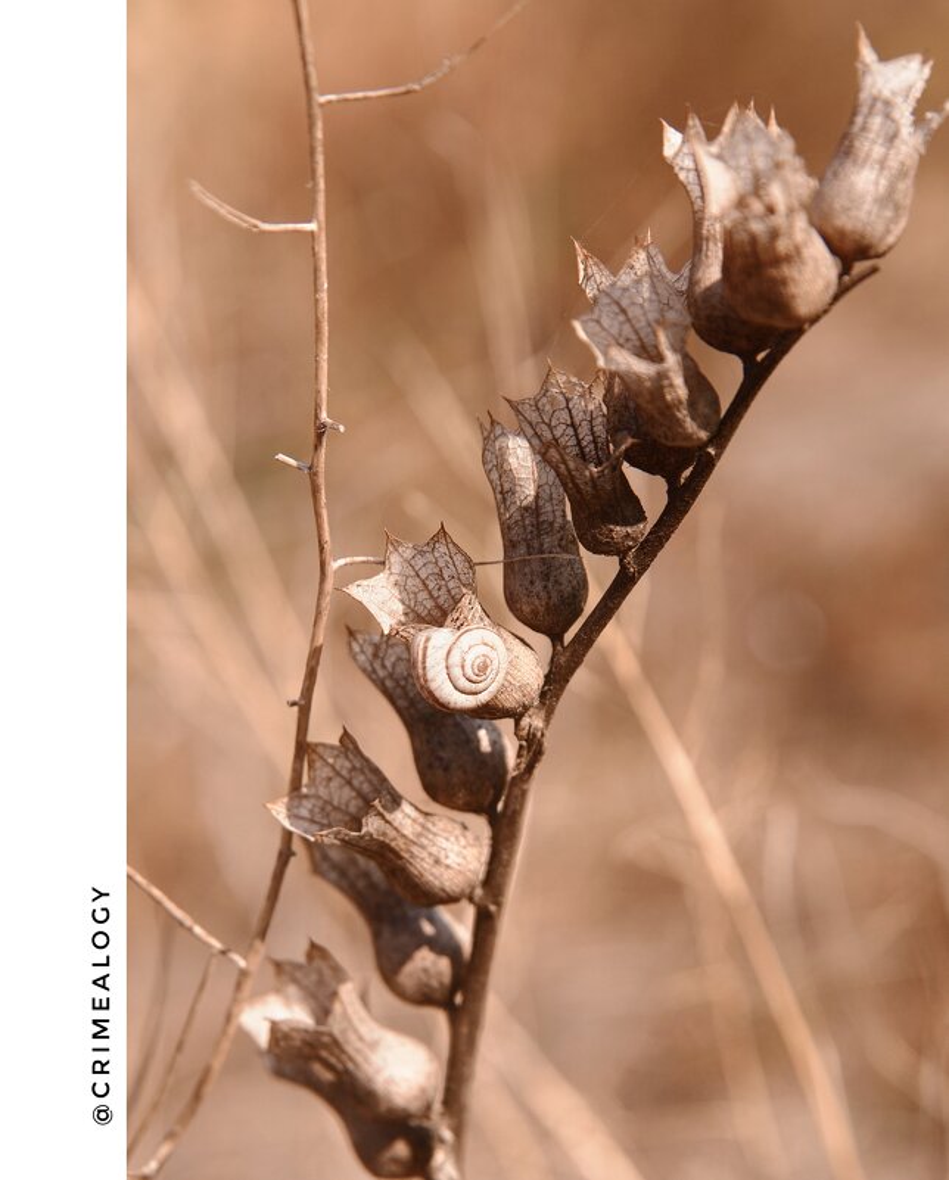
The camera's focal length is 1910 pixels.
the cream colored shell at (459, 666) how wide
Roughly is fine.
10 millimeters.
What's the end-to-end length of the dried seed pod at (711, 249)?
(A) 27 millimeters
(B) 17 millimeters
A
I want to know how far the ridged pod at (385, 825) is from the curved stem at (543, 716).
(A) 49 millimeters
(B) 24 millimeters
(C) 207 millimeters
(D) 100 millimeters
B
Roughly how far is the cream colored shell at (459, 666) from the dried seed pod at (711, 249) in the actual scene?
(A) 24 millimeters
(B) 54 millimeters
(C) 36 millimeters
B
